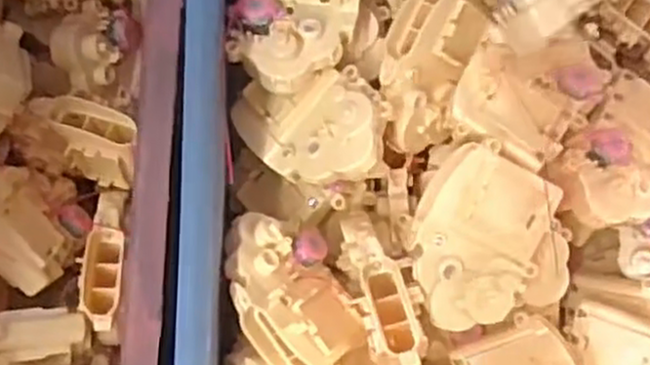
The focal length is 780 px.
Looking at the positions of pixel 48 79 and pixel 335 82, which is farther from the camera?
pixel 48 79

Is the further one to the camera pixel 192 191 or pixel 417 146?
pixel 417 146

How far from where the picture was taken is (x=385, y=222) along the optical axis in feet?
1.57

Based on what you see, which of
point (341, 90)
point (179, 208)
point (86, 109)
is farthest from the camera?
point (86, 109)

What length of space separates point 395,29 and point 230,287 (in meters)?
0.17

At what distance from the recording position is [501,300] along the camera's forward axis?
427 millimetres

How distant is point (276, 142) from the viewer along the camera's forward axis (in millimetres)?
452

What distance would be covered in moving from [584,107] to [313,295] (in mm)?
195

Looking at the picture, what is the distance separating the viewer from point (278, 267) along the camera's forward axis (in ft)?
1.44

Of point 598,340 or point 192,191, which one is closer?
point 192,191

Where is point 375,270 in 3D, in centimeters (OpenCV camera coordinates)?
(2.8, 5.0, 43.8)

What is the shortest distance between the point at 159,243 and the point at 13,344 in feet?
0.41

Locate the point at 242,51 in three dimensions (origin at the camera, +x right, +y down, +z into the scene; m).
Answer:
(-0.046, -0.073, 0.437)

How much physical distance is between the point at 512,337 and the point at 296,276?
0.440 ft

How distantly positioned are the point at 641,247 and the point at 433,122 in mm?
160

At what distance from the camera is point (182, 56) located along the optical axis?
0.39 m

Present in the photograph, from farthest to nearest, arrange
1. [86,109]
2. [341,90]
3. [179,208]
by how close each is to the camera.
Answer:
[86,109], [341,90], [179,208]

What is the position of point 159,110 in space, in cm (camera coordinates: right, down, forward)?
(-8.3, -3.6, 39.3)

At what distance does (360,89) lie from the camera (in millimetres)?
444

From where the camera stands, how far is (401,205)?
47.8 cm

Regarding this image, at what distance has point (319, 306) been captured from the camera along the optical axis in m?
0.44

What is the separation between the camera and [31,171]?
501 mm

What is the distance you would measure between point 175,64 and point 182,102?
19 millimetres
